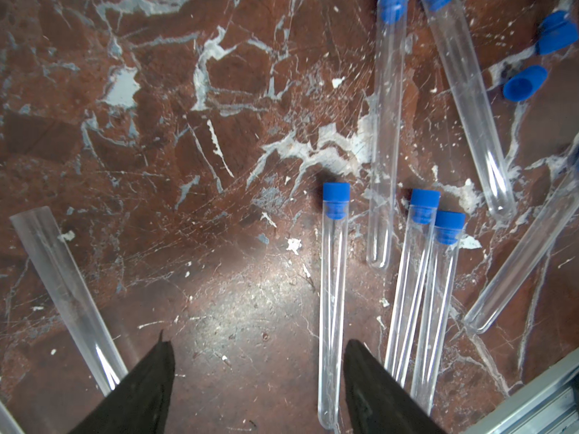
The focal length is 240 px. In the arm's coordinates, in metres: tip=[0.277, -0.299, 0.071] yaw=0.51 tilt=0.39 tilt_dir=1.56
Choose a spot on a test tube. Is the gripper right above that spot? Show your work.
Test tube: at (35, 225)
Where the gripper would land: (239, 289)
Gap right in the image ~ -0.106 m
Gap up in the image ~ 0.042 m
Image right, in the arm's axes = (cos(yaw), sin(yaw)) = (cos(0.51), sin(0.51)) = (0.873, 0.488)
Image up, in the arm's axes = (-sin(yaw), cos(yaw)) = (-0.488, 0.873)
Move = gap right * image right + gap up * image up = -0.106 * (0.873, 0.488) + 0.042 * (-0.488, 0.873) = (-0.113, -0.015) m
Goal = tip + move = (0.277, -0.299) + (-0.113, -0.015) = (0.164, -0.314) m
Length of the move = sqrt((-0.113)**2 + (-0.015)**2) = 0.114 m
Lined up (within 0.02 m)? 0.114 >= 0.02, so no
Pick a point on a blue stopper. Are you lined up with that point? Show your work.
Blue stopper: at (525, 83)
Where the gripper would land: (239, 289)
Gap right in the image ~ 0.184 m
Gap up in the image ~ 0.120 m
Image right, in the arm's axes = (cos(yaw), sin(yaw)) = (cos(0.51), sin(0.51)) = (0.873, 0.488)
Image up, in the arm's axes = (-sin(yaw), cos(yaw)) = (-0.488, 0.873)
Move = gap right * image right + gap up * image up = 0.184 * (0.873, 0.488) + 0.120 * (-0.488, 0.873) = (0.102, 0.195) m
Goal = tip + move = (0.277, -0.299) + (0.102, 0.195) = (0.379, -0.104) m
Length of the move = sqrt(0.102**2 + 0.195**2) = 0.220 m
Lined up (within 0.02 m)? 0.220 >= 0.02, so no
